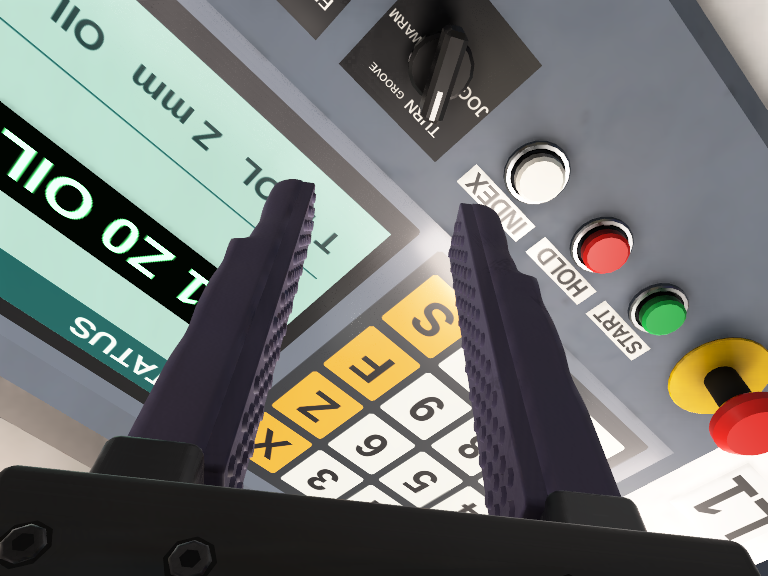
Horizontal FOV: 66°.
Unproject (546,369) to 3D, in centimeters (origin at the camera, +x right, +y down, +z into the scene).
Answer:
(2.9, 1.4, 10.3)

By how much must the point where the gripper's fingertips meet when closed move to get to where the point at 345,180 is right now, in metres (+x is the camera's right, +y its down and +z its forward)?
(-0.018, -0.030, 0.106)

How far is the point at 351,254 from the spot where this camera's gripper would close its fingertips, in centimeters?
12.8

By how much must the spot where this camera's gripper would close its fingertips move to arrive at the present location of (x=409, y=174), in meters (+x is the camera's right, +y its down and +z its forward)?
(0.012, -0.033, 0.104)

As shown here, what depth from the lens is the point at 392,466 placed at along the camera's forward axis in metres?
0.376

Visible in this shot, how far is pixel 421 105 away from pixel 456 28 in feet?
0.102

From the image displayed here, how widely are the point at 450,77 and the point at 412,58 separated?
0.024 m

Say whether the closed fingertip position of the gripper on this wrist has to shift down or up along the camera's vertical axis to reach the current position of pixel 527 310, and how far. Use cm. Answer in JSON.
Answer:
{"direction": "down", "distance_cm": 2.4}

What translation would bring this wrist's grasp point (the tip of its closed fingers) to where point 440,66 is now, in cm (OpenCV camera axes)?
(2.1, -6.3, 5.2)

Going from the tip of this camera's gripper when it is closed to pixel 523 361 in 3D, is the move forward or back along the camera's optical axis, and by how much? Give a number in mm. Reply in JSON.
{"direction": "back", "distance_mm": 63}

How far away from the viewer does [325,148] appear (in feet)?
0.869

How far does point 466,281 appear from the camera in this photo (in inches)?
5.51

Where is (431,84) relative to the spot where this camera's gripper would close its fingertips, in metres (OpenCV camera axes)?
(0.018, -0.058, 0.057)

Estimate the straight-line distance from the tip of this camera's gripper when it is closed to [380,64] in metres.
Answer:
0.107

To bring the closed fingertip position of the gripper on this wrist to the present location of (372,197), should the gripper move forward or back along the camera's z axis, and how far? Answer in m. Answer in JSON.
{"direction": "forward", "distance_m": 0.110}

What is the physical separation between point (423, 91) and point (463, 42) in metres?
0.032

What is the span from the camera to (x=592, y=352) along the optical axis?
32.4 cm

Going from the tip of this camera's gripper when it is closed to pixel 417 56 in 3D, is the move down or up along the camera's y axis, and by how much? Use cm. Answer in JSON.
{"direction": "up", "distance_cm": 7.3}

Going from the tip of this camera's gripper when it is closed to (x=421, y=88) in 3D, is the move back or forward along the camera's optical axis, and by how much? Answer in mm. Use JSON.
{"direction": "forward", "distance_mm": 74}

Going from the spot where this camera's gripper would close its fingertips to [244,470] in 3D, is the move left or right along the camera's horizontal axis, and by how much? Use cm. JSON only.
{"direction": "left", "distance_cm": 2.3}
